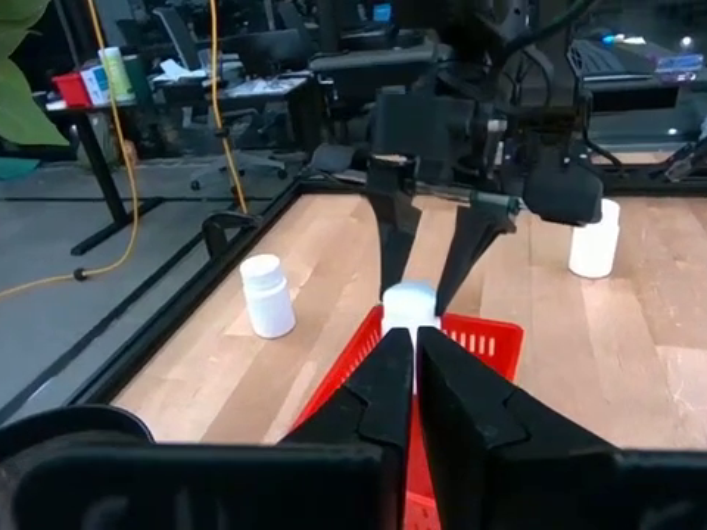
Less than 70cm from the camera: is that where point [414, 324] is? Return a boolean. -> True
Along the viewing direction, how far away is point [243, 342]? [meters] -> That's 0.454m.
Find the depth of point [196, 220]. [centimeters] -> Approximately 299.2cm.
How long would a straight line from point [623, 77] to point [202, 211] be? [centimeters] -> It comes to 268.0cm.
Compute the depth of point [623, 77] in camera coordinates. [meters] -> 0.927m.
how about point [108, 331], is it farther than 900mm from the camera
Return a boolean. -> True
